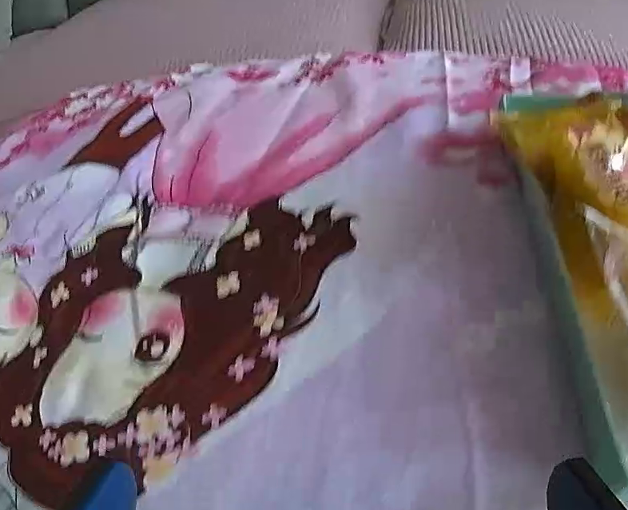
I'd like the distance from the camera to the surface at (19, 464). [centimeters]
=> 19.0 cm
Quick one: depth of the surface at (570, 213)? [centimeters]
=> 19.5 cm
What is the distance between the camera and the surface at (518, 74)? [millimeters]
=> 350 mm
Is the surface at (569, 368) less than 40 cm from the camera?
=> yes
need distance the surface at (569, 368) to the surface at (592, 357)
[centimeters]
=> 2.2 cm
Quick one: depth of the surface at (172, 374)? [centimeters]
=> 21.4 cm
